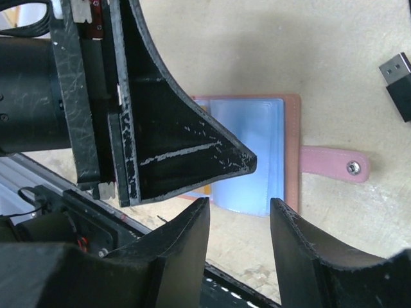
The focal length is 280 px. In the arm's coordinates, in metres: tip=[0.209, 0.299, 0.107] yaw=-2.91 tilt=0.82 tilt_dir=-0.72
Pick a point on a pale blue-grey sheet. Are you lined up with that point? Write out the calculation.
Pale blue-grey sheet: pixel (244, 199)
Spot straight below the gripper: (299, 174)
Error right in the picture ≈ -0.049 m
Error up in the picture ≈ -0.029 m
Picture right, in the arm's axes = (cos(yaw), sin(yaw)) = (cos(-2.91), sin(-2.91)) = (-0.973, -0.230)
Picture up, in the arm's axes = (-sin(yaw), cos(yaw)) = (0.230, -0.973)
Move = error right · picture right + error up · picture up = -0.049 · (-0.973, -0.230) + (-0.029) · (0.230, -0.973) = (0.041, 0.039) m
Target = tip + move = (0.209, 0.299) + (0.041, 0.039) = (0.250, 0.338) m
Distance to move = √(0.041² + 0.039²) = 0.057 m
Lined up (within 0.02 m)? 0.057 ≥ 0.02, so no
